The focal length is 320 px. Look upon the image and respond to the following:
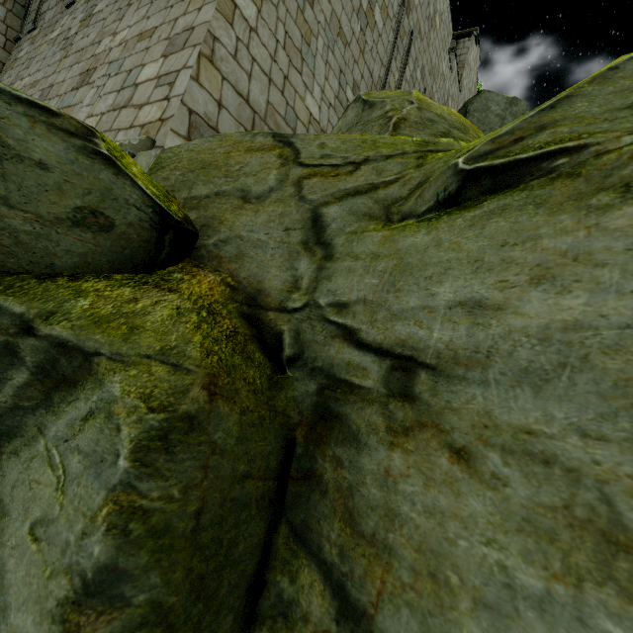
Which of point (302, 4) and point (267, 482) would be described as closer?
point (267, 482)

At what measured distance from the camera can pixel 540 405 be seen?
2.34 feet

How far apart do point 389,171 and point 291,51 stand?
501 centimetres

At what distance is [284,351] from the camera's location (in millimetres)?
1383

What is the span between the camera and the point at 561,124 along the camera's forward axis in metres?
0.96

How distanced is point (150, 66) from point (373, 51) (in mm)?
6242

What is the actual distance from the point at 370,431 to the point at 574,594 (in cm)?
54

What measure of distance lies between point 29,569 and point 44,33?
1183 centimetres

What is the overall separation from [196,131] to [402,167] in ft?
9.52

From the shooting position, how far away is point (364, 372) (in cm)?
108

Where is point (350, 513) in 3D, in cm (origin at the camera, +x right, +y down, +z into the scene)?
(10, 58, 93)

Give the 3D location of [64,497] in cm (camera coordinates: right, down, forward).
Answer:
(-67, 48, 85)

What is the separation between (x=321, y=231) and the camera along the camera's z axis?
1545 mm

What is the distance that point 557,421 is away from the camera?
2.24 feet

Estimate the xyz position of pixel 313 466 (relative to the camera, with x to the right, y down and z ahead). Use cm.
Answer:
(-1, 53, 111)

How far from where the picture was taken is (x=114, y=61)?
4.70 m

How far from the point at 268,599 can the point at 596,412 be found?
3.23 ft

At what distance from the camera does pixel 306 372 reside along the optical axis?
1.28 meters

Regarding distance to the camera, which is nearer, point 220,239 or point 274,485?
point 274,485

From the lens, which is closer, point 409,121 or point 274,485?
point 274,485

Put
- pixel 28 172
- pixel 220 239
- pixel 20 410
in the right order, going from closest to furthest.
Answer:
pixel 20 410 → pixel 28 172 → pixel 220 239

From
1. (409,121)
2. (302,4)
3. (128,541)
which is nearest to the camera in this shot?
(128,541)

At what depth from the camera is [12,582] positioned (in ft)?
2.60
